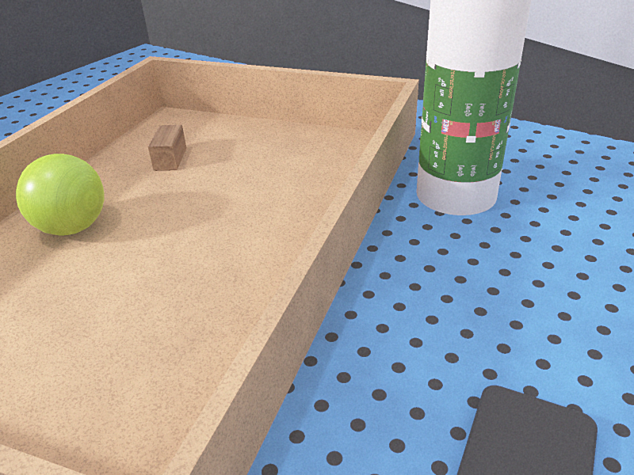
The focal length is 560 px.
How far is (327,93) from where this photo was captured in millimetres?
755

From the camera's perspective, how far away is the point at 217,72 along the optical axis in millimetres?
796

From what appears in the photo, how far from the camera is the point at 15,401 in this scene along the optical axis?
1.371 ft

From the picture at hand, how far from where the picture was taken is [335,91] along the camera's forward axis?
2.461 feet

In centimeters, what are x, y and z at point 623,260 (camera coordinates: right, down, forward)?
(28.6, 2.1, 52.8)

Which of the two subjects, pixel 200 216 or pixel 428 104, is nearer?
pixel 428 104

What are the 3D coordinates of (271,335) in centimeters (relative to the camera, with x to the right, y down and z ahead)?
(-2.9, 6.3, 36.5)

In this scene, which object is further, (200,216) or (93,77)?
(93,77)

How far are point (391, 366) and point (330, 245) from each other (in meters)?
0.11

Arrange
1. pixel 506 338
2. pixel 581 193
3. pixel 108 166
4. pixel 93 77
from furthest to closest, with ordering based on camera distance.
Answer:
pixel 93 77 > pixel 108 166 > pixel 581 193 > pixel 506 338

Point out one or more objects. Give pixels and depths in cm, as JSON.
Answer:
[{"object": "block", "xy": [167, 147], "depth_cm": 67.8}]

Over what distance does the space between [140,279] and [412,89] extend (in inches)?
15.43

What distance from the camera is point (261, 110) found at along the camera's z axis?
31.74 inches

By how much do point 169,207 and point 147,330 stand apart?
0.634 ft

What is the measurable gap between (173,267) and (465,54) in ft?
1.09

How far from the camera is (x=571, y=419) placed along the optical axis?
0.38 meters

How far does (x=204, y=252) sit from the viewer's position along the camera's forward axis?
55.7 cm

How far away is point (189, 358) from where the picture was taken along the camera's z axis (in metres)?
0.45
